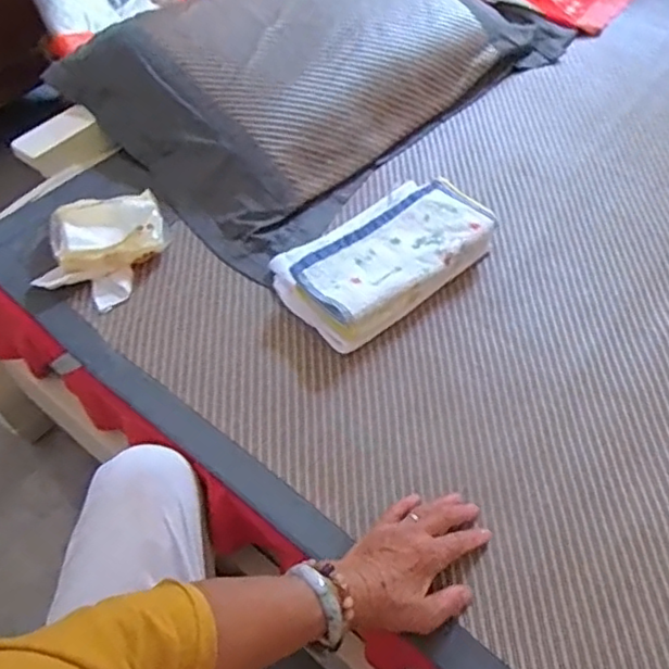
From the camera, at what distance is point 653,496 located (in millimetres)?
666

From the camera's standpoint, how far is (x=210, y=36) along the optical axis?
0.93m

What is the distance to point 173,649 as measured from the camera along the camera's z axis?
1.362 ft

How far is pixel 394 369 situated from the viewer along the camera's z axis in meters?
0.75

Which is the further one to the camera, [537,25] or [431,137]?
[537,25]

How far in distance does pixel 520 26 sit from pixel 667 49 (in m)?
0.25

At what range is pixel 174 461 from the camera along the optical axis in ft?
2.15

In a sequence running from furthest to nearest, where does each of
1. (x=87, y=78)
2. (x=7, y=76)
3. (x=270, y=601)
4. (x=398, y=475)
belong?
(x=7, y=76) → (x=87, y=78) → (x=398, y=475) → (x=270, y=601)

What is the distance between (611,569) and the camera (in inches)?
24.35

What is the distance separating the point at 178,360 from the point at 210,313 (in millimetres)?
76

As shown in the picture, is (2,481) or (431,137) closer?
(431,137)

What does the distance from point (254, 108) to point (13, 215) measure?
34.7cm

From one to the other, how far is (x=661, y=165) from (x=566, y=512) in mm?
561

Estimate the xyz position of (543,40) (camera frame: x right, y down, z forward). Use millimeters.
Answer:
(347, -487, 1114)

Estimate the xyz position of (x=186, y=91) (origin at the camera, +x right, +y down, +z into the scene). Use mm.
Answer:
(-198, -324, 898)

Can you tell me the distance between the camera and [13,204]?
0.91 meters

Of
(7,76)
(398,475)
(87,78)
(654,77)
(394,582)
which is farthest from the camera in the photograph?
(7,76)

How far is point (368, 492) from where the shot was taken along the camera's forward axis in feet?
2.18

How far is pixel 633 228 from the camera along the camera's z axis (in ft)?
2.92

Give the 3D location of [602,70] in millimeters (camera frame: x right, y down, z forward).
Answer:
(430, -425, 1079)

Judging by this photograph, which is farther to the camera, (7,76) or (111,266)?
(7,76)

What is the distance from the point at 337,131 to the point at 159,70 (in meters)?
0.26

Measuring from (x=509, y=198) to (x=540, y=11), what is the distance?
0.44m
